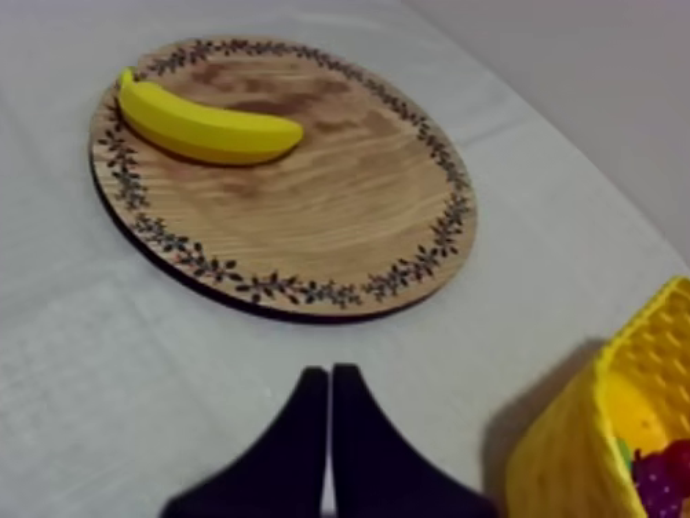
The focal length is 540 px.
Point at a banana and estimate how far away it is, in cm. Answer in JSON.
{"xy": [218, 135], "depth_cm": 33.6}
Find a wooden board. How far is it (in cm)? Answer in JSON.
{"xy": [324, 234], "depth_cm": 35.6}
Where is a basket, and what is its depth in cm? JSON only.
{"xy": [678, 365], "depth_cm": 35.3}
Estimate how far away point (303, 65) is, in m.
0.465
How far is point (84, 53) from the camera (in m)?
0.384
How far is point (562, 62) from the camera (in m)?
0.580
